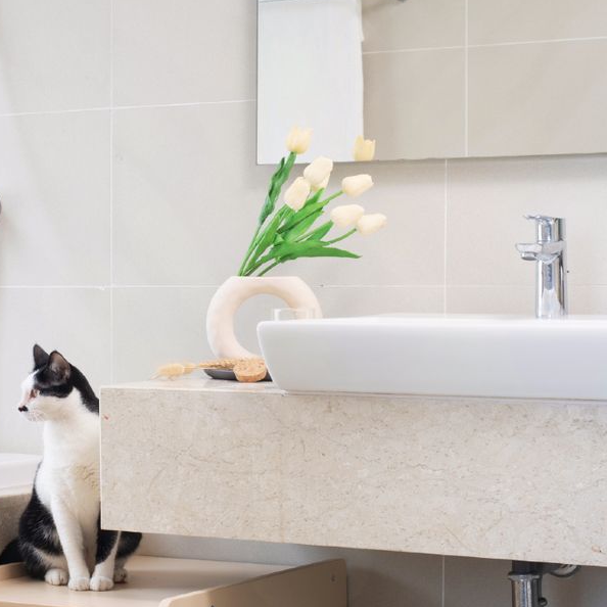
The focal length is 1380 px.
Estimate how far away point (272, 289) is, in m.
2.072
